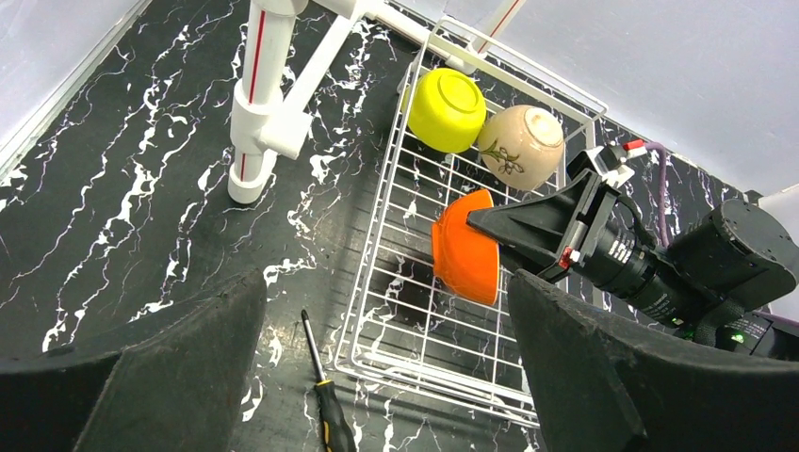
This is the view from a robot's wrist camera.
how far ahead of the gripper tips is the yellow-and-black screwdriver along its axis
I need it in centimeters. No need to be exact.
1 centimeter
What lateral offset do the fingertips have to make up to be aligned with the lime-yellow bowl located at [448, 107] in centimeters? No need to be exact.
right: 7 centimeters
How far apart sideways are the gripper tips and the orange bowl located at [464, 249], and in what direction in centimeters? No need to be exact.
right: 7 centimeters
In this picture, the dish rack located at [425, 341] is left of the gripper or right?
right
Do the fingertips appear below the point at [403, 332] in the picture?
no
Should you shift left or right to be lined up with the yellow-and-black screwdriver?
left
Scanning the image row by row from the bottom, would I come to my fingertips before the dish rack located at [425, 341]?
no
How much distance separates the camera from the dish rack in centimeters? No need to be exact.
45 centimeters
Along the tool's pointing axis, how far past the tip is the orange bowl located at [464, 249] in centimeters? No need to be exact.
14 centimeters
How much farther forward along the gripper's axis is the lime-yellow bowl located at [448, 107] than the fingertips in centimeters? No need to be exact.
33 centimeters
